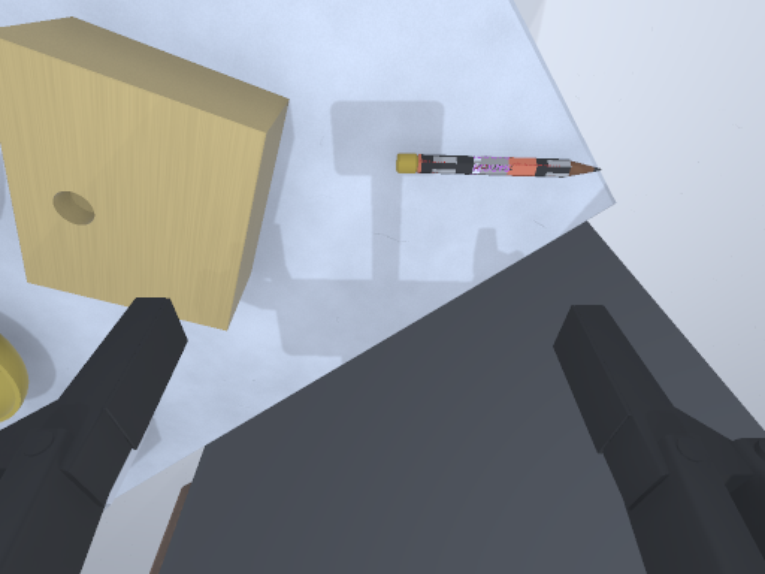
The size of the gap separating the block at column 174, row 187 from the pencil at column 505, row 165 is 5.4 cm.
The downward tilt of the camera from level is 52°.
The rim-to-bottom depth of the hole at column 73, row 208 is 1.1 cm.
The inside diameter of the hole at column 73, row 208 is 1.5 cm.
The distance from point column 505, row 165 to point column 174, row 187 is 14.5 cm.
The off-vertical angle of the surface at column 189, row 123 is 90°.
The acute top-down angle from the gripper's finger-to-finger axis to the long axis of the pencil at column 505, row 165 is 1°.
